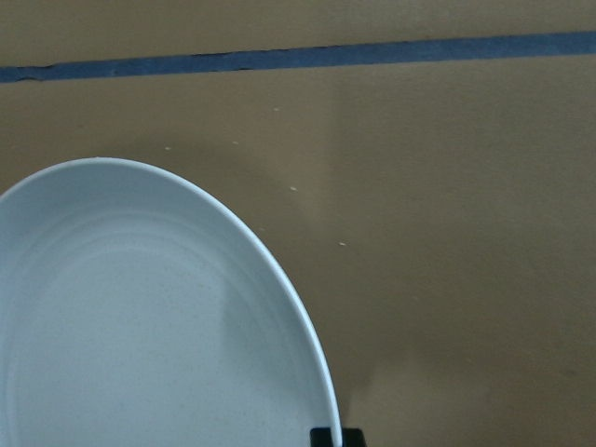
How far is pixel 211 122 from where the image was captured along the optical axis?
221mm

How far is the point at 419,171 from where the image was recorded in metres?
0.20

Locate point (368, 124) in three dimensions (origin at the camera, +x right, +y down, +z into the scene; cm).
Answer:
(3.3, -4.6, 20.3)

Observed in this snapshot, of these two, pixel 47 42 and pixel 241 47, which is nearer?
pixel 241 47

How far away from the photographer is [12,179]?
25.1cm

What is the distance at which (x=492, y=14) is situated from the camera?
194mm

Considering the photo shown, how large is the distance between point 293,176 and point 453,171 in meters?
0.07

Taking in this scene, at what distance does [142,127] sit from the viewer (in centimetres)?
23.1

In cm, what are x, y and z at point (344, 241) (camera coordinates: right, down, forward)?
(2.1, 0.9, 20.0)

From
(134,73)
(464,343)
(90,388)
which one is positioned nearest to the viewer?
(464,343)

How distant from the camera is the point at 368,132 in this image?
7.98 inches

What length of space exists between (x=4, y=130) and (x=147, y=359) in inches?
6.55

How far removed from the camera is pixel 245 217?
0.21 m

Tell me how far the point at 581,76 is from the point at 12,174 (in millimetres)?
298

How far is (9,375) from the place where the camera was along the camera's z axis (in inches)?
8.66

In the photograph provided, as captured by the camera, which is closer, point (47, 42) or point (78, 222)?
point (78, 222)

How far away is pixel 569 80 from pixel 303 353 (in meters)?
0.16

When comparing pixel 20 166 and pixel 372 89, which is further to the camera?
pixel 20 166

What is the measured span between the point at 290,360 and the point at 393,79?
135mm

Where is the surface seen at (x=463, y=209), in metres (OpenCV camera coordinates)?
(0.073, -0.005, 0.191)

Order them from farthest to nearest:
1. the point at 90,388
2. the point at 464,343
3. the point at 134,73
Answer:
the point at 134,73
the point at 90,388
the point at 464,343

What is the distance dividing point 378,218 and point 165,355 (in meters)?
0.12

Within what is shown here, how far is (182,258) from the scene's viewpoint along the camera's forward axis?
0.20 m
